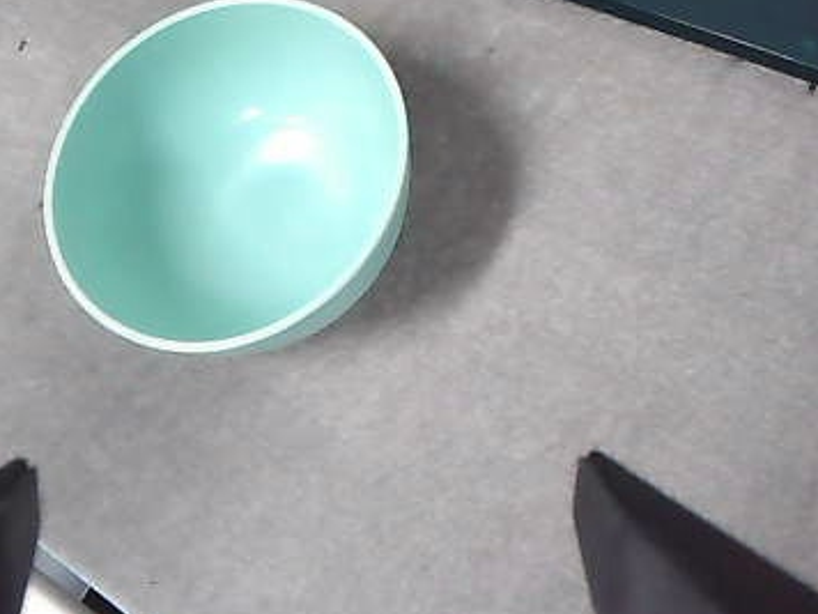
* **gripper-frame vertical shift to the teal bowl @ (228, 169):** Down: 1.5 in
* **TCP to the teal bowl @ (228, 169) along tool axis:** 9.8 in
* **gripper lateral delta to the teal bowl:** Left: 1.1 in
